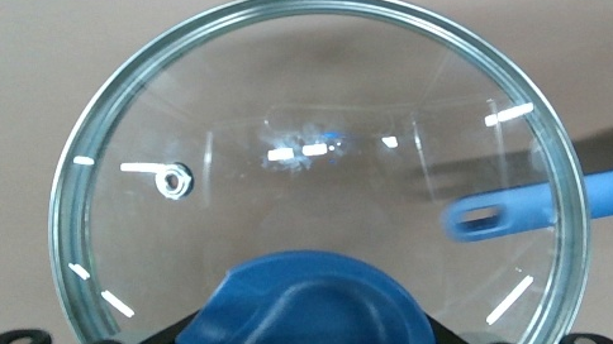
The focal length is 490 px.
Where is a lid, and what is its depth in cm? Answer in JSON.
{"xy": [291, 120], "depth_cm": 35.7}
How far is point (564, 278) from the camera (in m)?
0.18
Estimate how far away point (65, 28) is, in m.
0.33
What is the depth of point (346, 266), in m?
0.13
